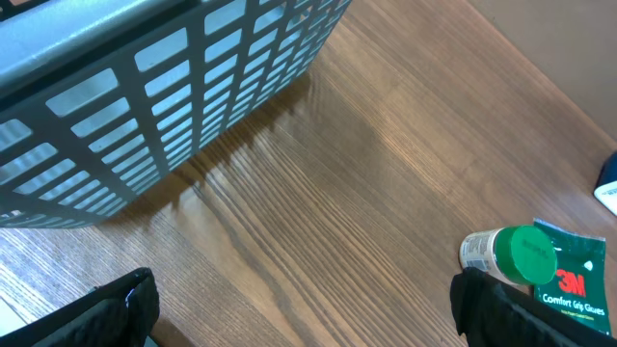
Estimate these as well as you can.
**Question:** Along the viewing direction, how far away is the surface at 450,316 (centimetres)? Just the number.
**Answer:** 38.6

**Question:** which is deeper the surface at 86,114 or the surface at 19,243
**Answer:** surface at 19,243

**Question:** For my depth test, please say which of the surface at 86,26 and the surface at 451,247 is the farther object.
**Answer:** surface at 451,247

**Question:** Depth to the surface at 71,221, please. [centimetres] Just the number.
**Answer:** 23.9

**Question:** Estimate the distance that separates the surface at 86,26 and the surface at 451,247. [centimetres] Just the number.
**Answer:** 43.6

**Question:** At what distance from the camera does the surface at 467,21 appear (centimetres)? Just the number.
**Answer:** 57.7

